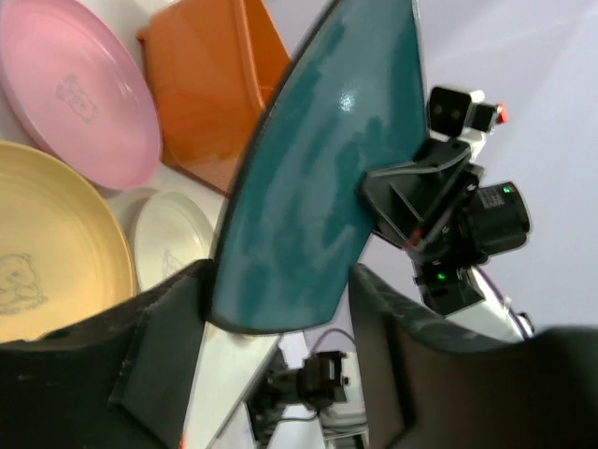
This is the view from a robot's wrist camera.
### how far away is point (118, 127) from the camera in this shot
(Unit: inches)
Approximately 16.6 in.

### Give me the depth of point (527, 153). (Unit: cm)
I'd say 74.9 cm.

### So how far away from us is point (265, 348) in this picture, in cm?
70.2 cm, roughly.

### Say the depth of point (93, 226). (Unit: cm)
It's roughly 34.3 cm from the lens.

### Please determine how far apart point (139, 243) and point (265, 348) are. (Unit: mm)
Roughly 380 mm in a straight line.

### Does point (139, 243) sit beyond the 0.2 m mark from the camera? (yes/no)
Yes

